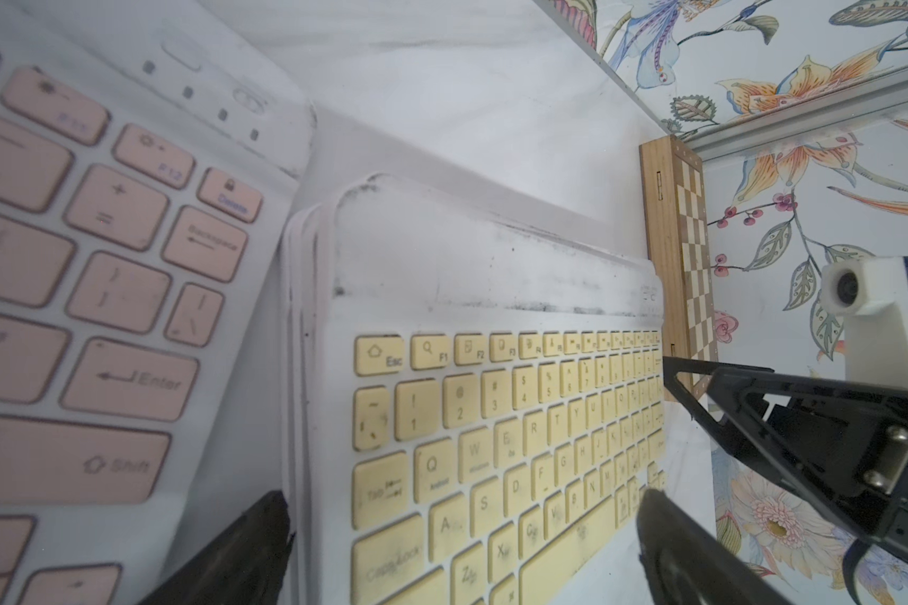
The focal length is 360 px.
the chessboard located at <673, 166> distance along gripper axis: 0.294 m
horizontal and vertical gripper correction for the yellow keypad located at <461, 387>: 0.001 m to the left, 0.021 m up
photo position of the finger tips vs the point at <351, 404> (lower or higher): lower
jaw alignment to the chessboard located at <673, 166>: 0.195 m to the right, 0.050 m up
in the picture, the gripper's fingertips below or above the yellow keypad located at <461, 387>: below
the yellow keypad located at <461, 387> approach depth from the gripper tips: 0.023 m
